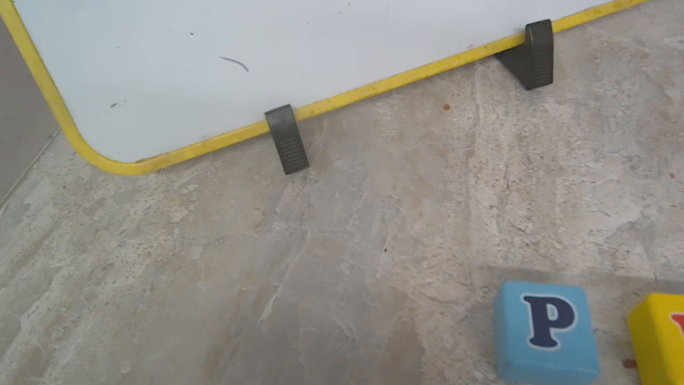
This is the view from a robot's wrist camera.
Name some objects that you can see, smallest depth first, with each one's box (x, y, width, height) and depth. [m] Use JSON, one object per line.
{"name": "black stand", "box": [265, 104, 44, 71], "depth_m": 0.198}
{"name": "black stand", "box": [497, 20, 57, 70], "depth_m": 0.217}

